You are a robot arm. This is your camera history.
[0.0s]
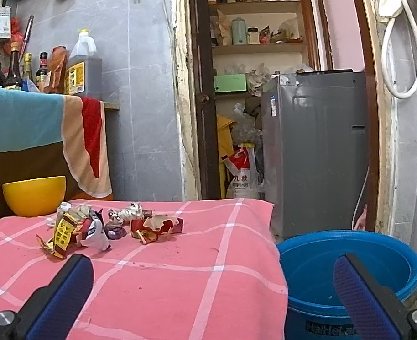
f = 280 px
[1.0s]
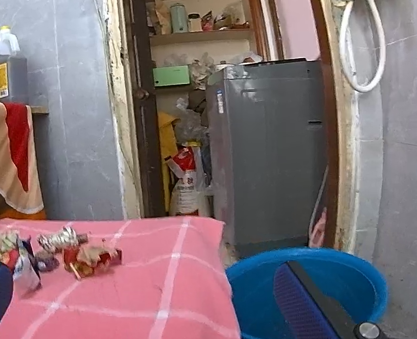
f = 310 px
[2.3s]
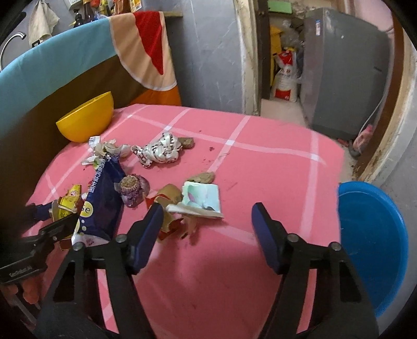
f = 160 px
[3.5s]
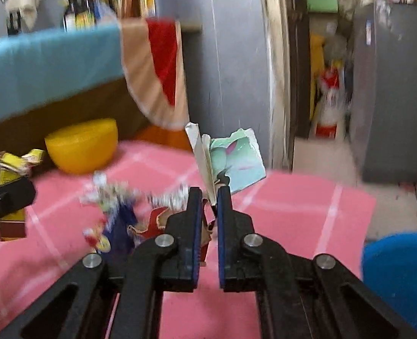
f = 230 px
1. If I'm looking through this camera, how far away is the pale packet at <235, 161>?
~148 millimeters.
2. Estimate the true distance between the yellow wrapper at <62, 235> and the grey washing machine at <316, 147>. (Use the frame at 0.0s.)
~1149 millimeters.
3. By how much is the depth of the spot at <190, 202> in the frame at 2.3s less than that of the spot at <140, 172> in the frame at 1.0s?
795 millimeters.
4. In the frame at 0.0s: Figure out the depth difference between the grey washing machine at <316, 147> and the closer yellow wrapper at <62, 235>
~914 millimeters.
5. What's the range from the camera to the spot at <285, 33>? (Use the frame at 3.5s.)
~551 millimeters.
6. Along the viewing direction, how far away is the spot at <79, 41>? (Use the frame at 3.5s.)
~315 millimeters.
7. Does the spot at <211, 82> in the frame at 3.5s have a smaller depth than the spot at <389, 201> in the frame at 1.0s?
Yes.
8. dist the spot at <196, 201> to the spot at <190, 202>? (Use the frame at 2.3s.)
~5 millimeters.
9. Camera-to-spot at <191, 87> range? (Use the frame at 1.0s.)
~1942 millimeters.
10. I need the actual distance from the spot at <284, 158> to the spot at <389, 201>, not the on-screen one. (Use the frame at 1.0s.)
~516 millimeters.
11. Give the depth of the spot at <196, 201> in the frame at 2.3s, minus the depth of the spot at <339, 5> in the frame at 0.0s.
-1272 millimeters.
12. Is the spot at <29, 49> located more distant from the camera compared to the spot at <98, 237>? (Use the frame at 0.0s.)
Yes.
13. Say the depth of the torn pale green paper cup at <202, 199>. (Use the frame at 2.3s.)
~140 millimeters.
